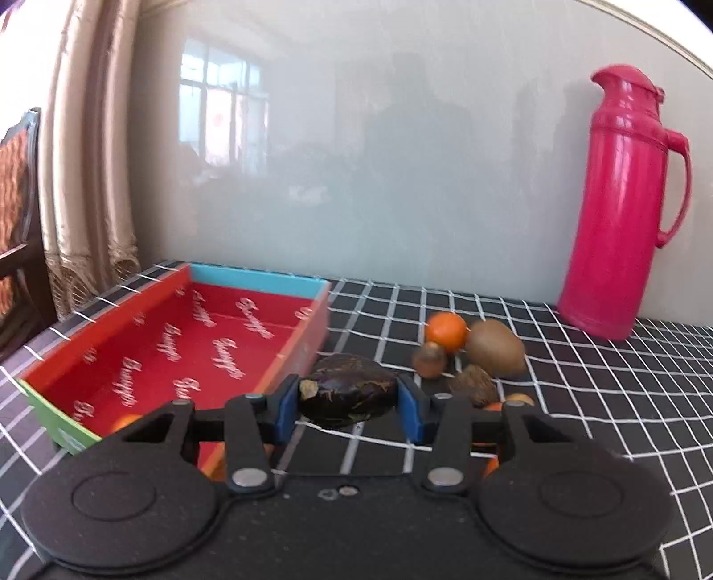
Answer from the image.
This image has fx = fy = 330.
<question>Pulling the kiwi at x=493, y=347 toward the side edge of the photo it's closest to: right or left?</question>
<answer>right</answer>
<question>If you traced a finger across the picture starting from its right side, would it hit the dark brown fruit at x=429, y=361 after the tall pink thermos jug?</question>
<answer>yes</answer>
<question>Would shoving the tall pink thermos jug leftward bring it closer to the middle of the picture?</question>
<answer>yes</answer>
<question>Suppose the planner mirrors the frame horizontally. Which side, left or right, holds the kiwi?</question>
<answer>left</answer>
